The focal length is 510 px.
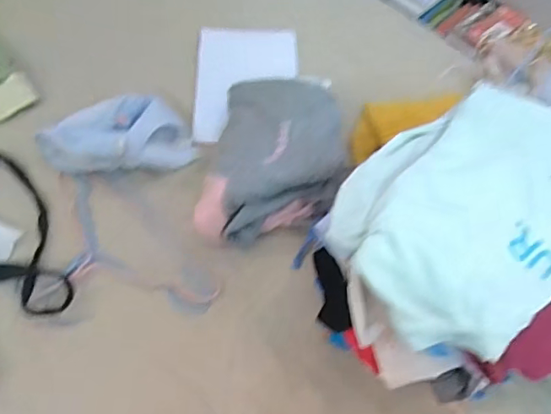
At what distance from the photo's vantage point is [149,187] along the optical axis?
25.63 inches

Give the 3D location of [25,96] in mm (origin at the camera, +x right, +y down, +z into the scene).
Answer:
(-363, -160, 747)

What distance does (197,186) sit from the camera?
0.639 meters

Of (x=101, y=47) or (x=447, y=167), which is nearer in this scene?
(x=447, y=167)

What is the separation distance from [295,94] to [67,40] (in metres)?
0.396

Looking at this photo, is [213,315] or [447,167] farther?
[213,315]

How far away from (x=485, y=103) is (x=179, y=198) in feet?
1.241

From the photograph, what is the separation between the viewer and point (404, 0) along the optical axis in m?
1.624

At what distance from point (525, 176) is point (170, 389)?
16.43 inches

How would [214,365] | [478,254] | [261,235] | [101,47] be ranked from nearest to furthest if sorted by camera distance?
1. [478,254]
2. [214,365]
3. [261,235]
4. [101,47]

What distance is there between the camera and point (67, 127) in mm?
665

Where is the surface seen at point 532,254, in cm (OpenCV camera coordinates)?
(19.2, 3.6, 37.1)

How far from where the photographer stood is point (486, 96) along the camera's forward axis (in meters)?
0.415

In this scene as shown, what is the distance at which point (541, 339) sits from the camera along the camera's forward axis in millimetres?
382

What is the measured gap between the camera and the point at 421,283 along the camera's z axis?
1.144 ft

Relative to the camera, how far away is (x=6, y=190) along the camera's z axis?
66.9 centimetres

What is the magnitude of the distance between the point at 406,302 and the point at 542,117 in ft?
0.621

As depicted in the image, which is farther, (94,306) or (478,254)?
(94,306)

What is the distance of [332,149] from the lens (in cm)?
58.2

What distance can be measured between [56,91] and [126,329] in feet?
1.269

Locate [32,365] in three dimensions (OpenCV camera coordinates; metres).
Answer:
(-0.266, 0.173, 0.562)

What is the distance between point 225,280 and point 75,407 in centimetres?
20.9

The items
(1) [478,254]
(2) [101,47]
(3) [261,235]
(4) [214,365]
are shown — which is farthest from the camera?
(2) [101,47]
